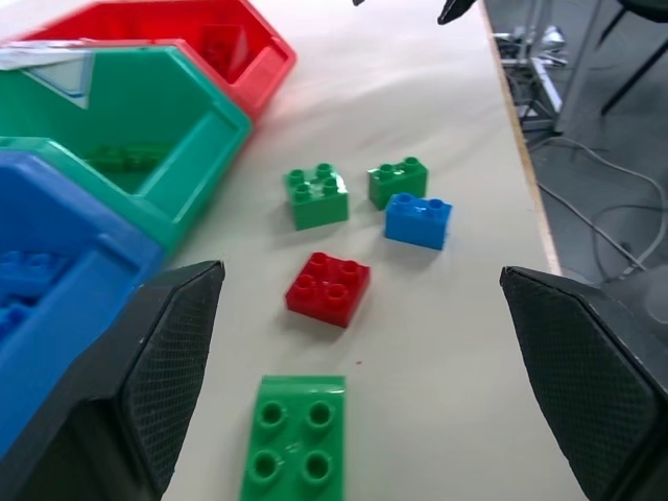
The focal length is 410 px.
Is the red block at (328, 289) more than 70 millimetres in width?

No

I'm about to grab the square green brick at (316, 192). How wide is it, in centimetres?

3.2 centimetres

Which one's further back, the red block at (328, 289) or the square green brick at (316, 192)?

The square green brick

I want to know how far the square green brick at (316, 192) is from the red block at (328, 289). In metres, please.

0.070 metres

